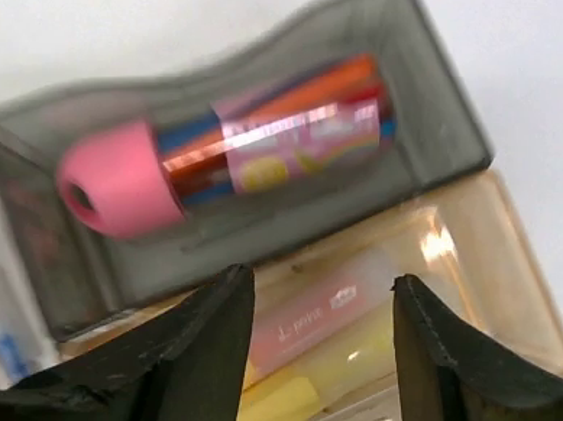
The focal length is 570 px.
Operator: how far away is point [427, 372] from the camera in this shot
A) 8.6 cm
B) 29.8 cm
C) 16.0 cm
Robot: A
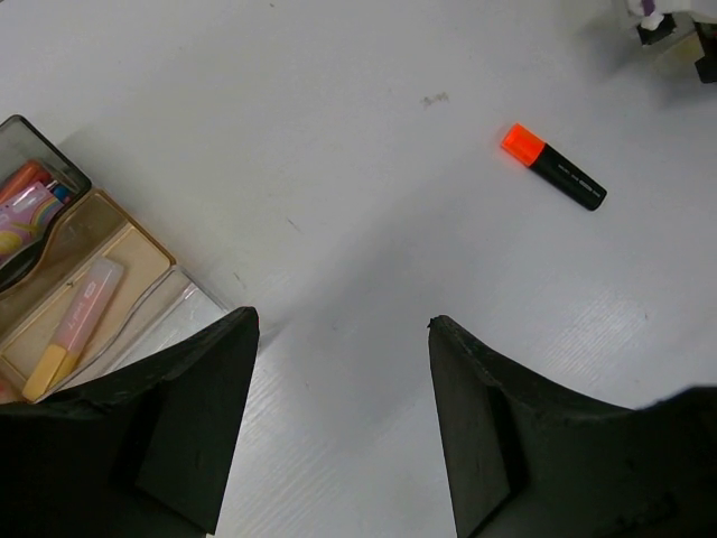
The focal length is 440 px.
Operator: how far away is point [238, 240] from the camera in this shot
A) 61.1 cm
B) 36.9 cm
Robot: B
